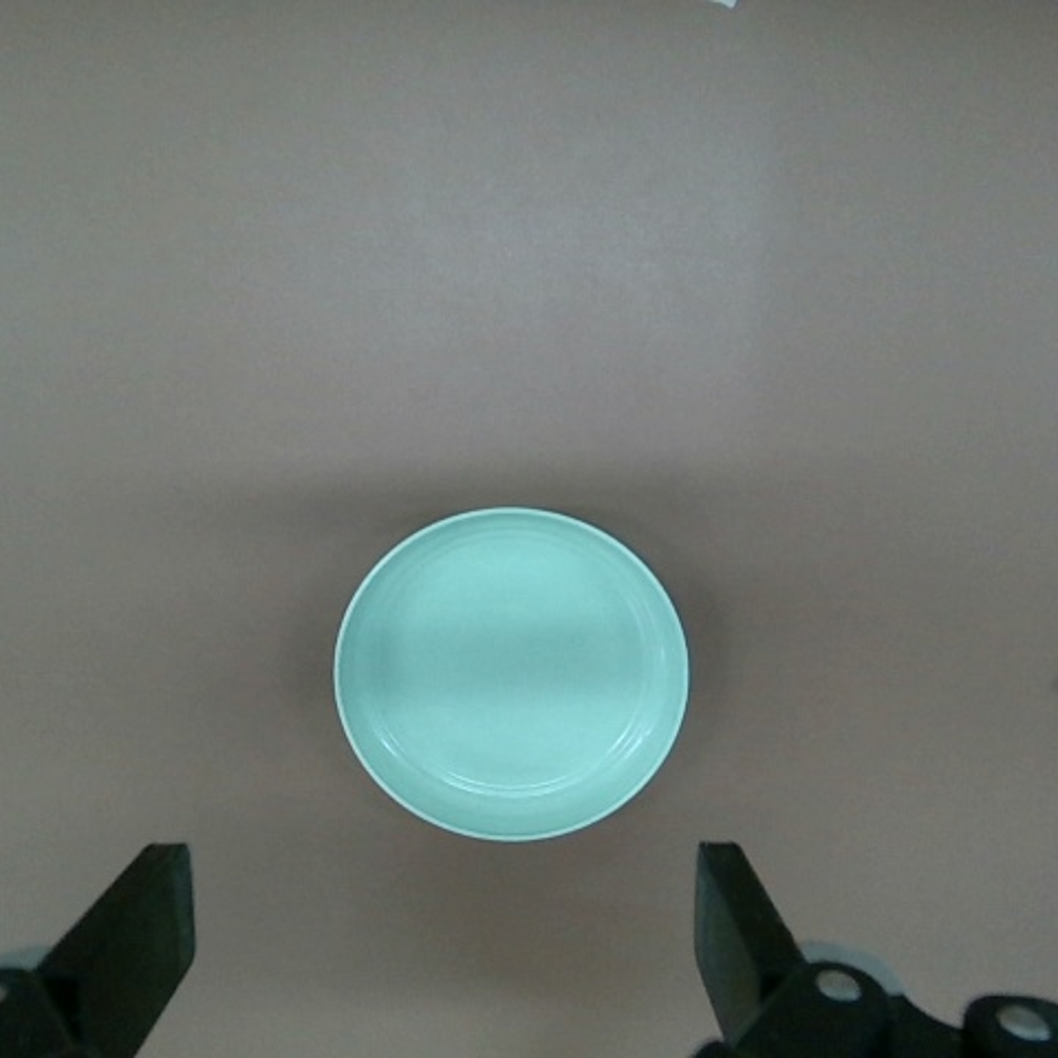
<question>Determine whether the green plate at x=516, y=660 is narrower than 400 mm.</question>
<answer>yes</answer>
